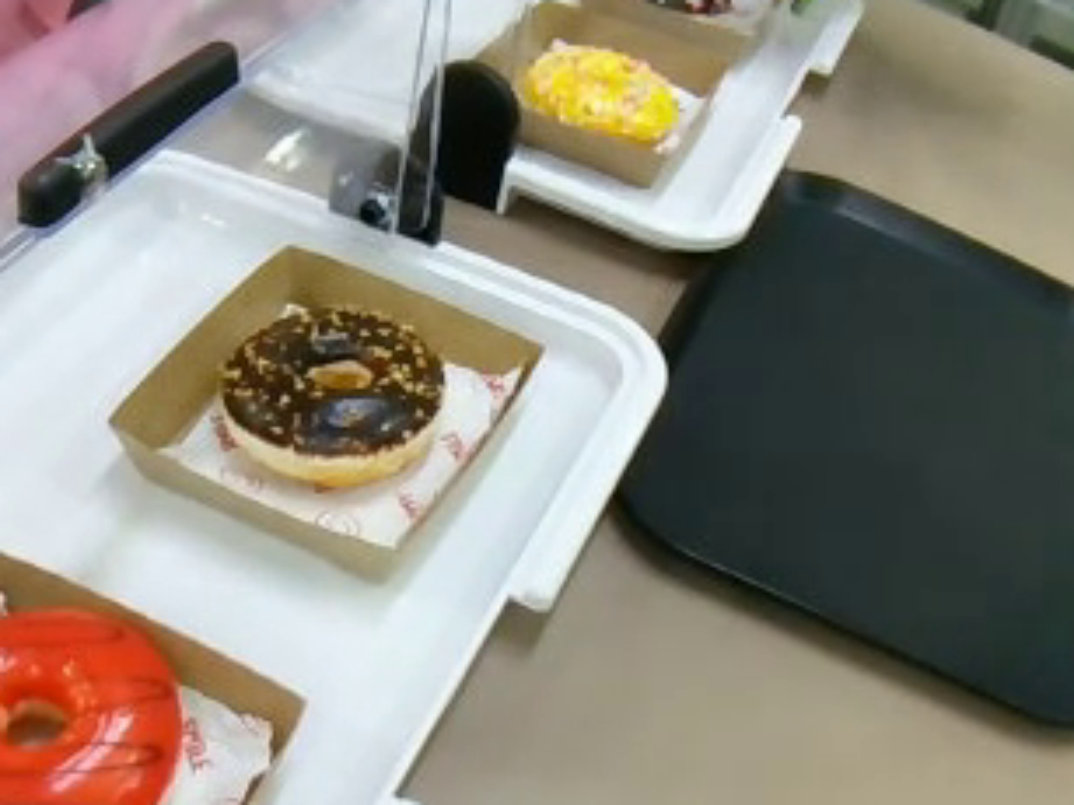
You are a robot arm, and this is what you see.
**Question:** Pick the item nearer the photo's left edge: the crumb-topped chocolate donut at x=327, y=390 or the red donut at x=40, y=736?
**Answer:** the red donut

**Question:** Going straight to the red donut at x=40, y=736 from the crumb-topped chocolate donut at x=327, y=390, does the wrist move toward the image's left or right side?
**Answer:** left

